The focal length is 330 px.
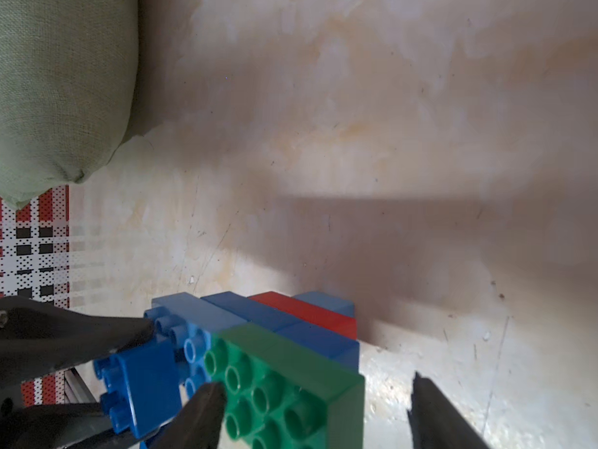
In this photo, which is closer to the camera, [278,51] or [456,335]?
[456,335]

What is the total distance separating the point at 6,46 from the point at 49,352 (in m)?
0.250

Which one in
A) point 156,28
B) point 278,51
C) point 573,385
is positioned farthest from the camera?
point 156,28

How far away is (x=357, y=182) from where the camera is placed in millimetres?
177

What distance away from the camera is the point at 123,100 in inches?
12.33

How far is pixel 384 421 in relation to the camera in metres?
0.170

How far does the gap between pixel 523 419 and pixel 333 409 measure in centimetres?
9.3

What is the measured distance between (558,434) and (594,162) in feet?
0.305

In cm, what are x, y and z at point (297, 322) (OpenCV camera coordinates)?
(0.0, 3.9, 14.1)

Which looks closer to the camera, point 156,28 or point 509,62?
point 509,62

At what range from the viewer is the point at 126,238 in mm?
434

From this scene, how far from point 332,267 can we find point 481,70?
11.7cm

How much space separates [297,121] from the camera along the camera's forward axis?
209mm

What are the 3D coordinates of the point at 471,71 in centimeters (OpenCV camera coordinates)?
(7.3, -6.1, 13.5)

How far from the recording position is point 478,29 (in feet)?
0.435

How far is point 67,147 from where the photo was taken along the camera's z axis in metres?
0.257

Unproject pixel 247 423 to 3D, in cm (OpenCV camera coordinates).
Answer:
(-1.6, 5.9, 10.5)

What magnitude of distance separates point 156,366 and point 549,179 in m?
0.171

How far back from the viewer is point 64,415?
0.147m

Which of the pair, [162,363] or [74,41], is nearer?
[162,363]

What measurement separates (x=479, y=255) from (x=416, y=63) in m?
0.088

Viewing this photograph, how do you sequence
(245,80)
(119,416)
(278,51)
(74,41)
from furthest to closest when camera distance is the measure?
(74,41)
(245,80)
(278,51)
(119,416)

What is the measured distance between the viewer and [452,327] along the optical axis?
14.4 centimetres
